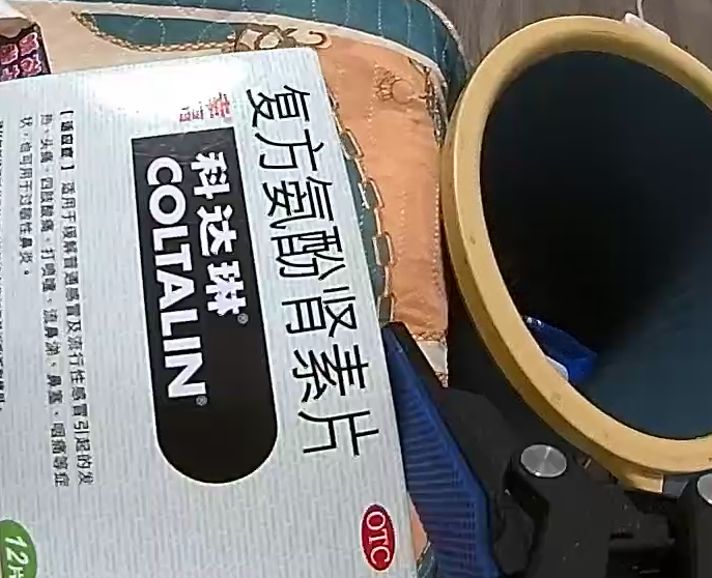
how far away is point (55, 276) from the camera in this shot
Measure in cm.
around 10.3 centimeters
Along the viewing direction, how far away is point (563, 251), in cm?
around 52.2 centimeters
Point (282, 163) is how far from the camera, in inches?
around 4.6 inches
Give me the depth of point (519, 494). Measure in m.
around 0.085 meters
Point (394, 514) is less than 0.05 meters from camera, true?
no
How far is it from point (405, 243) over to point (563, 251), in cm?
around 27.6 centimeters
